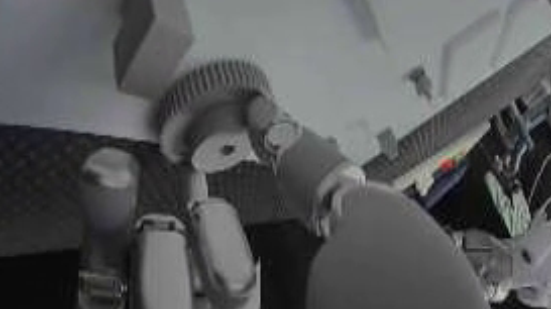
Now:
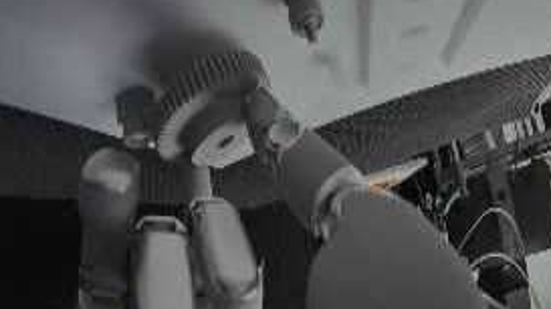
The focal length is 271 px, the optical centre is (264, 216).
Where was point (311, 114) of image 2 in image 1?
[409, 124]
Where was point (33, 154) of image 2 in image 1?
[239, 194]
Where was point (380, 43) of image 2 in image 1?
[453, 78]
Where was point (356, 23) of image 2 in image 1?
[440, 72]
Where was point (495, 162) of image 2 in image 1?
out of view
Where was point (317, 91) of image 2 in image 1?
[415, 111]
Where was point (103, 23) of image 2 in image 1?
[331, 109]
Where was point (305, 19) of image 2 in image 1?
[425, 89]
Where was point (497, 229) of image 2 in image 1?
out of view
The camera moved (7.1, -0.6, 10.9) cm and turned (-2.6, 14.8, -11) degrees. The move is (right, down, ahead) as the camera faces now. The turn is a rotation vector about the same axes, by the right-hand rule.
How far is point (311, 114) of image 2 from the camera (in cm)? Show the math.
Same point in image 1: (409, 124)
Lens distortion: too large to triangulate
Depth ≈ 22.1 cm
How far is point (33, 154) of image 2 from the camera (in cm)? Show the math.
Same point in image 1: (239, 194)
Lens distortion: too large to triangulate
Depth ≈ 14.3 cm
